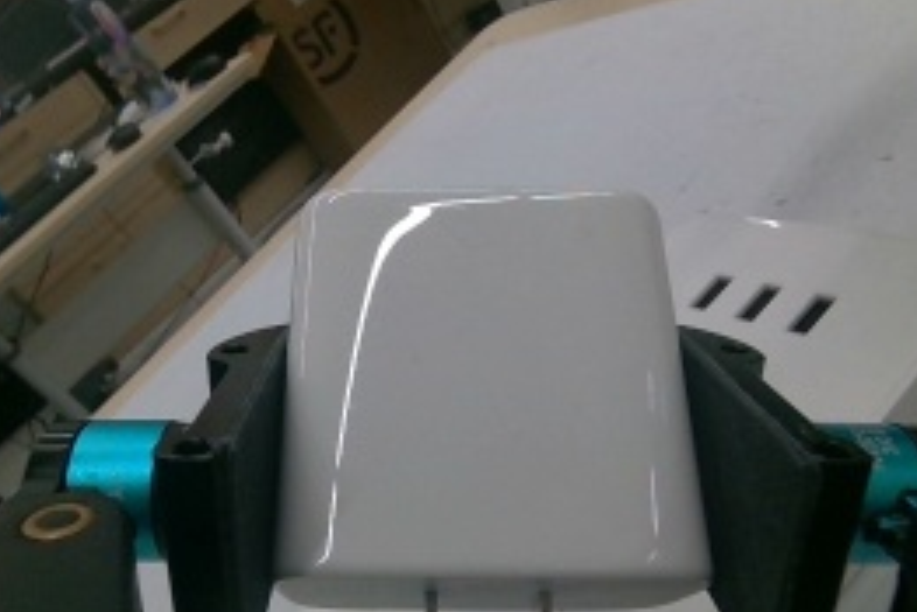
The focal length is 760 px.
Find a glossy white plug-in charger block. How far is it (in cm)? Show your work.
Pixel: (488, 473)
Opposite edges: (288, 400), (684, 400)
Size in pixels = 684 - 288 = 396 px
Real size ≈ 4.1 cm
Depth = focal length × real size / size in pixels = 760 × 4.1 / 396 = 7.9 cm
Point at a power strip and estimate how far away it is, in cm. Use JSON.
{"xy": [876, 316], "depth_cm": 16.4}
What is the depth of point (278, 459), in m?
0.078
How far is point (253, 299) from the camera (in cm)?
44.3
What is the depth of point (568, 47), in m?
0.469
